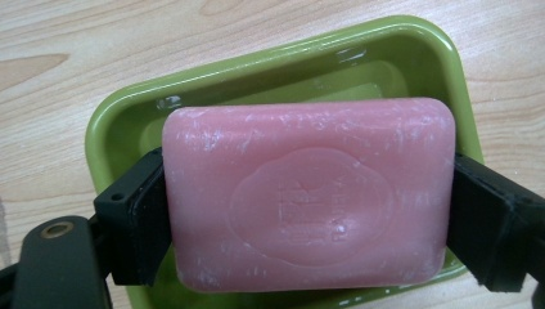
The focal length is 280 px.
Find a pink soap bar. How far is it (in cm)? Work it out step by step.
Position in the image: (309, 183)
Edges: (169, 201), (450, 190)
Span in the image = √((450 - 169)² + (201 - 190)²) = 281 px
True span ≈ 7.6 cm
Depth = focal length · true span / span in the image = 280 · 7.6 / 281 = 7.6 cm
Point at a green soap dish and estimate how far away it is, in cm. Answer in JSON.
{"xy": [387, 58], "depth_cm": 10.4}
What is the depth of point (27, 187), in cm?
12.7
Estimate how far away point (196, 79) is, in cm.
8.9
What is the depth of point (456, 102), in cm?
9.0
